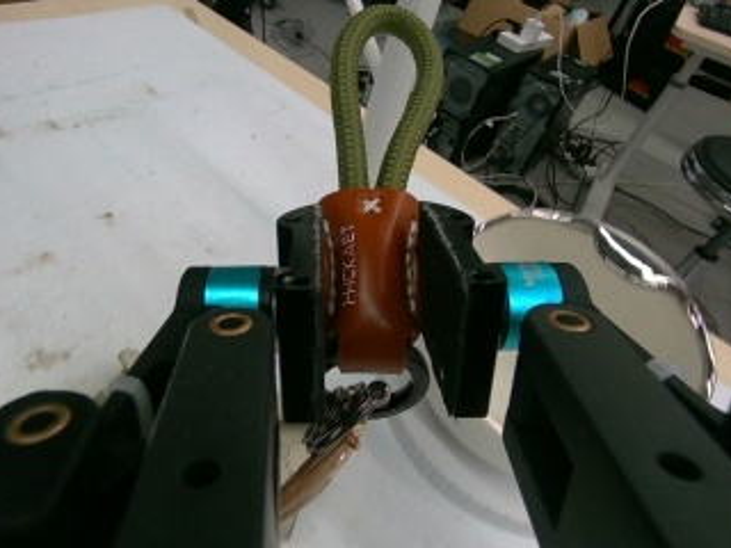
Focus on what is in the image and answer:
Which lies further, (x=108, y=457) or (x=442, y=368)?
(x=442, y=368)

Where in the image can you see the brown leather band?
(368, 279)

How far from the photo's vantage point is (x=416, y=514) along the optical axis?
0.251 meters

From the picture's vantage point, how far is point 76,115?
0.398m

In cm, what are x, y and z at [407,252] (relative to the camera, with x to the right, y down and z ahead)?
(0.9, -0.5, 10.6)

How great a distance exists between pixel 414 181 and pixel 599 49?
2350 millimetres

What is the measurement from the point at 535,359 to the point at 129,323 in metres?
0.262

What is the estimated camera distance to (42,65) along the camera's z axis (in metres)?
0.434

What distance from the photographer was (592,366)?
0.067 m

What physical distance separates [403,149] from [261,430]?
0.079 metres

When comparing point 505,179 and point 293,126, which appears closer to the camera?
point 293,126

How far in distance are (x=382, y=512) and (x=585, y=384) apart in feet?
0.695

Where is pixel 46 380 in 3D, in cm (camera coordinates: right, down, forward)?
(-16.4, 5.5, 24.4)

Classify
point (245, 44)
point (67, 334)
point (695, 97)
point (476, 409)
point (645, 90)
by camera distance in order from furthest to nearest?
point (645, 90) > point (695, 97) > point (245, 44) > point (67, 334) > point (476, 409)

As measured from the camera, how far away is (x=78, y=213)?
0.326 meters

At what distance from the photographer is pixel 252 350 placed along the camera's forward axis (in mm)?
68

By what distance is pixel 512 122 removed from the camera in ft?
5.530

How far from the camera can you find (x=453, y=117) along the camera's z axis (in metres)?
1.574
